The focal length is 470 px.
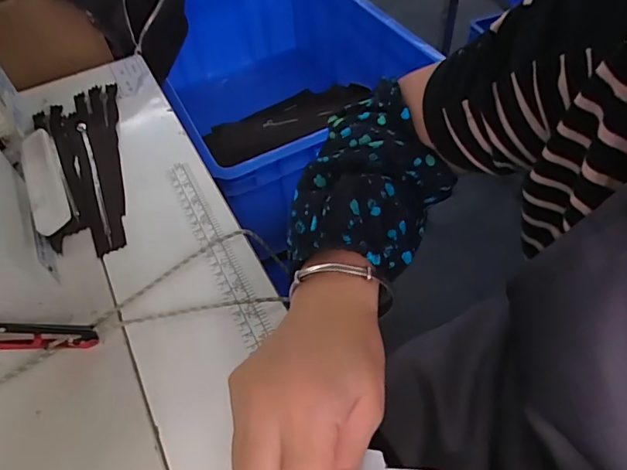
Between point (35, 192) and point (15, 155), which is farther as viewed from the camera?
point (15, 155)

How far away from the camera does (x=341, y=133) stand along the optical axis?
0.361 meters

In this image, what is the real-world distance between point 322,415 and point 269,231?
449 millimetres

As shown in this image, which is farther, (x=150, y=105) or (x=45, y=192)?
(x=150, y=105)

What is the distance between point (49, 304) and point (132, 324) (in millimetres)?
57

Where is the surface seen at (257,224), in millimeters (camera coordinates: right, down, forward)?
(-74, -14, 619)

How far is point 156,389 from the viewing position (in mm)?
317

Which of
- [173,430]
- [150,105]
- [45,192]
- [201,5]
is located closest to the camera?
[173,430]

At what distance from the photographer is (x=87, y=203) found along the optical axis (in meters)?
0.417

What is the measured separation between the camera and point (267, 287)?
0.361 m

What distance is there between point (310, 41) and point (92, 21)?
57.9cm

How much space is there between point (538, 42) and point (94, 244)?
0.357m

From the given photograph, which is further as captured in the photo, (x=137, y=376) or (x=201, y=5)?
(x=201, y=5)

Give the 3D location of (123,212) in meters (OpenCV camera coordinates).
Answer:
(-0.167, -0.020, 0.414)

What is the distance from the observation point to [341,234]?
0.965 feet

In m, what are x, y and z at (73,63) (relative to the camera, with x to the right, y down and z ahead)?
(-0.273, -0.196, 0.535)

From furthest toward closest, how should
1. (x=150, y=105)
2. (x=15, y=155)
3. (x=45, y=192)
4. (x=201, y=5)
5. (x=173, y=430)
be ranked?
(x=201, y=5) > (x=150, y=105) > (x=15, y=155) > (x=45, y=192) > (x=173, y=430)

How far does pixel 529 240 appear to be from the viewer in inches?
13.26

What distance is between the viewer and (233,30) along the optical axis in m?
0.963

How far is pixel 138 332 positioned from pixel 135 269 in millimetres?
56

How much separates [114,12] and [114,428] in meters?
0.432

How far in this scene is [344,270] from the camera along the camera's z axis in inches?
11.03

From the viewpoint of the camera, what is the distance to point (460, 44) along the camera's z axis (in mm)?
1471
